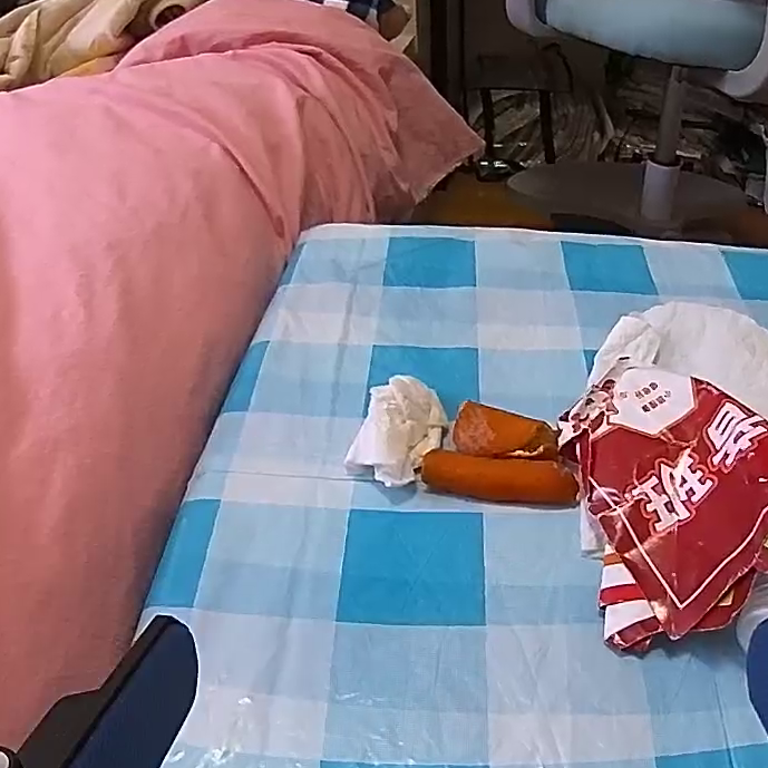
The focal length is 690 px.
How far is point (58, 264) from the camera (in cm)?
32.8
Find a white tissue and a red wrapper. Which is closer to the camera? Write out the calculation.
White tissue: at (407, 423), depth ≈ 30.1 cm
Red wrapper: at (692, 483), depth ≈ 25.5 cm
Compare the depths: 25.5 < 30.1
Closer to the camera: red wrapper
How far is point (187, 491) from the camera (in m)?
0.29
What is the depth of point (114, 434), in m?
0.27
